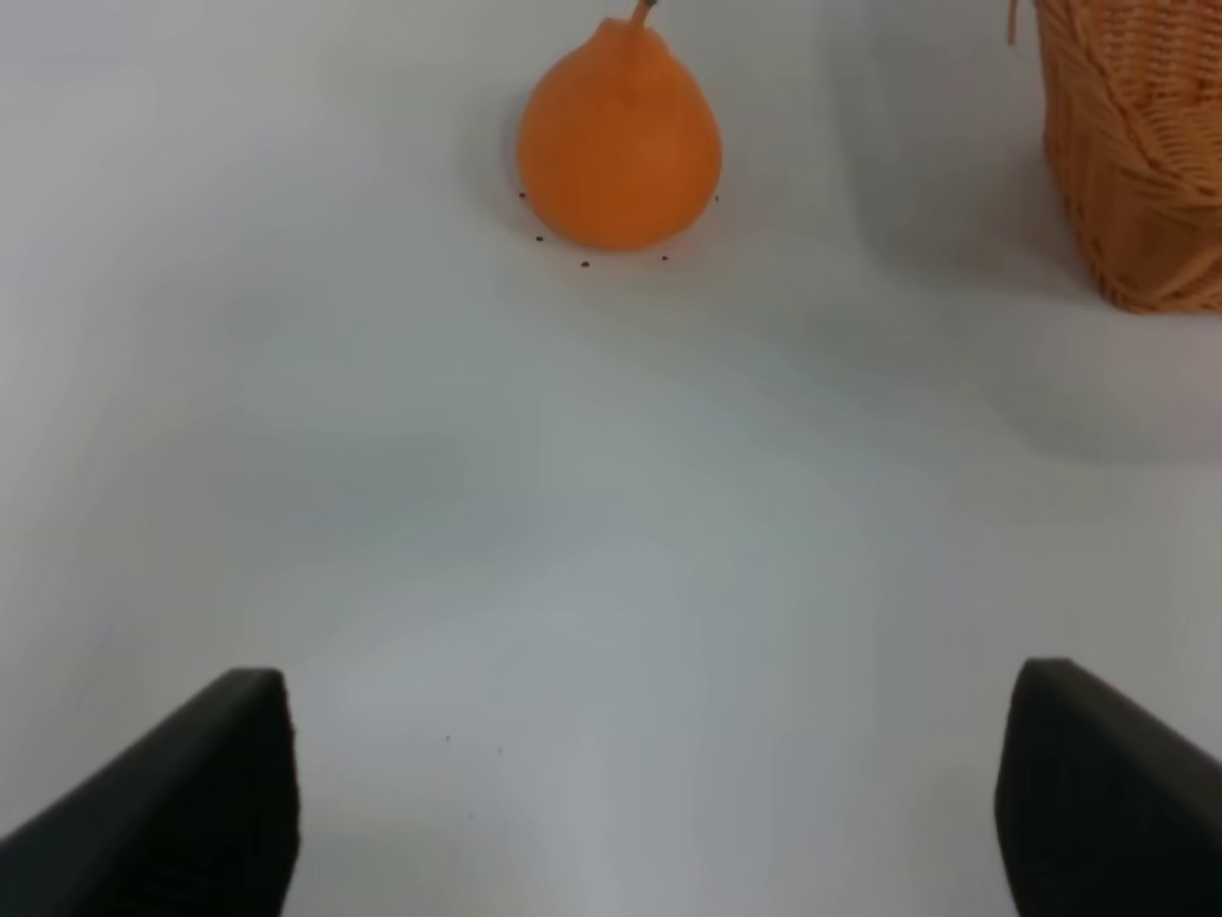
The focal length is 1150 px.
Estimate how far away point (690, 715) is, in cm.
38.1
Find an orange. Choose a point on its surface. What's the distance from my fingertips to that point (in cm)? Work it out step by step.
Where the fingertips would meet: at (653, 748), depth ≈ 12.4 cm
Orange: at (621, 140), depth ≈ 44.2 cm
Ahead = object depth - fingertip depth = 44.2 - 12.4 = 31.8 cm
Right of the fingertips ≈ -0.3 cm
Down from the fingertips ≈ -15.4 cm
Distance = √(ahead² + right² + down²) = √(31.8² + (-0.3)² + (-15.4)²) = 35.3 cm
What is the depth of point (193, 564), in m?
0.404
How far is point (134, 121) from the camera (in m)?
0.517
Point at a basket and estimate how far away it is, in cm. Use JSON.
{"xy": [1137, 144], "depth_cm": 39.5}
